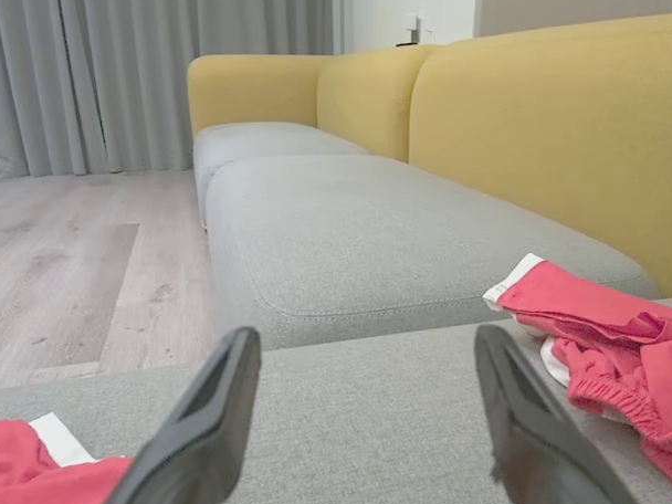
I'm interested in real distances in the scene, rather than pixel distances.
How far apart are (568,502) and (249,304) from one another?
24.13 inches

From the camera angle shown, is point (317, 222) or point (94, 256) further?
point (94, 256)

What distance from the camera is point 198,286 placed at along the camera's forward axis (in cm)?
156.0

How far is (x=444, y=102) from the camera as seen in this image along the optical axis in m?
1.418

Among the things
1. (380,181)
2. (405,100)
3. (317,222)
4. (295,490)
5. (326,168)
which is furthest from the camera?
(405,100)

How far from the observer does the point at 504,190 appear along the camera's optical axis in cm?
113.6

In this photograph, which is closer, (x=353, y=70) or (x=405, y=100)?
(x=405, y=100)

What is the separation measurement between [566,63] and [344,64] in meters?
1.465

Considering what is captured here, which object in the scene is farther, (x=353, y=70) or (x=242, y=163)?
(x=353, y=70)

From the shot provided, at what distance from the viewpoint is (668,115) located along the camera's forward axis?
0.740m

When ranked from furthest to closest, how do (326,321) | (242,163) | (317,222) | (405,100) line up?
1. (405,100)
2. (242,163)
3. (317,222)
4. (326,321)

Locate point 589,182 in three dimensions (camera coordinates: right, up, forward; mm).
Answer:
(422, 115, 887)

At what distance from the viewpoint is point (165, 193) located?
9.166 ft

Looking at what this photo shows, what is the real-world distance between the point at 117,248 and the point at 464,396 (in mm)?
1797

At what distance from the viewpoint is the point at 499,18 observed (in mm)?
1709

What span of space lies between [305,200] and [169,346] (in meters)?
0.502

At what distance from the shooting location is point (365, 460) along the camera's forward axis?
277 millimetres

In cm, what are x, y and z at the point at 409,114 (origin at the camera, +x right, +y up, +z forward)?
(22.6, 41.6, 167.9)

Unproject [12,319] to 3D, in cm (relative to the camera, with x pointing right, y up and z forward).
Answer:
(-80.6, -17.1, 137.0)

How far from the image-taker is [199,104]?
8.861 ft

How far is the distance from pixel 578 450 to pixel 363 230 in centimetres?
70.6

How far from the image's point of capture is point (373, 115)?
1901 mm

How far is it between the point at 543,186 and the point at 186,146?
2835mm
